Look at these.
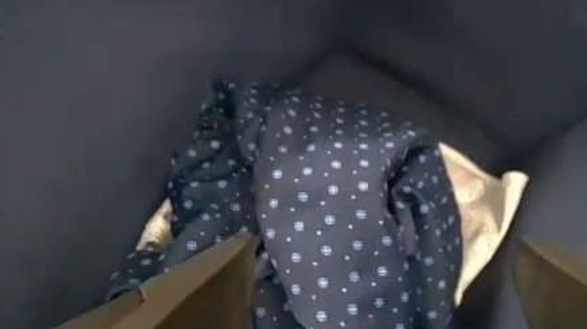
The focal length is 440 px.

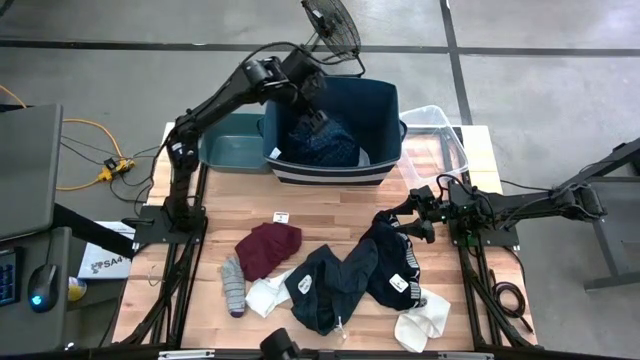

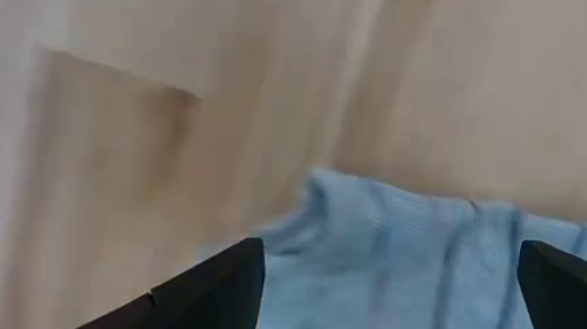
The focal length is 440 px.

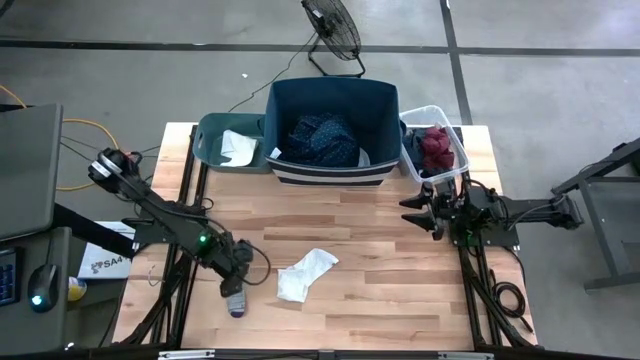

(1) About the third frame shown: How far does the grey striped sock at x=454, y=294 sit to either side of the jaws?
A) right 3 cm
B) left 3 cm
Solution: A
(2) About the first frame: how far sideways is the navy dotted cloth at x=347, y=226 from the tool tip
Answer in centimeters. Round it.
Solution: left 1 cm
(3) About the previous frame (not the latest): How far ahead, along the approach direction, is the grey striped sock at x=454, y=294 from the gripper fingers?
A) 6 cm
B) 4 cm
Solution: B
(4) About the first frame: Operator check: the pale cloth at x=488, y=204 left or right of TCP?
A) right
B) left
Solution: A
